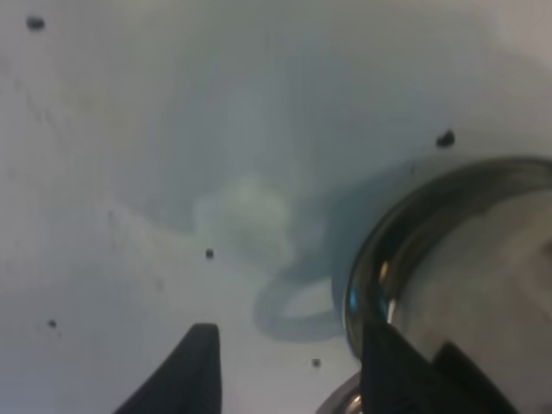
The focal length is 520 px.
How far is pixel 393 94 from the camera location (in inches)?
6.13

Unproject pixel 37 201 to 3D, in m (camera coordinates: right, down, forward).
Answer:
(-0.076, -0.003, 0.164)

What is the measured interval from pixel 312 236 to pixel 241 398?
2.75 inches

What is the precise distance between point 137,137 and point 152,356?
79 mm

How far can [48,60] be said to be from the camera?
149 millimetres

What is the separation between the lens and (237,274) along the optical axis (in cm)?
17.6

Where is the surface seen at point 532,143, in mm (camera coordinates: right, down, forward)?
(77, -21, 162)

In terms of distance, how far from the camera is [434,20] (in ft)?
0.488

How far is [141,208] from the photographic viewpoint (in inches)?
6.54

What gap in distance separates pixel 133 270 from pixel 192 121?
0.179 ft

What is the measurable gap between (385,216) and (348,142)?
0.028 meters

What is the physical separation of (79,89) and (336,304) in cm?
10.7

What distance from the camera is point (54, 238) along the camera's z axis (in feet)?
0.554

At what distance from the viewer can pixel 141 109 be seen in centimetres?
15.5

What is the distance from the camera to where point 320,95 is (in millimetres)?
155

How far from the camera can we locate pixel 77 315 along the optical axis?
0.179 meters

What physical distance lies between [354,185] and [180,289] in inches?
2.67

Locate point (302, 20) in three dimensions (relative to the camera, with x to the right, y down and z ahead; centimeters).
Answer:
(0.6, -5.3, 14.8)
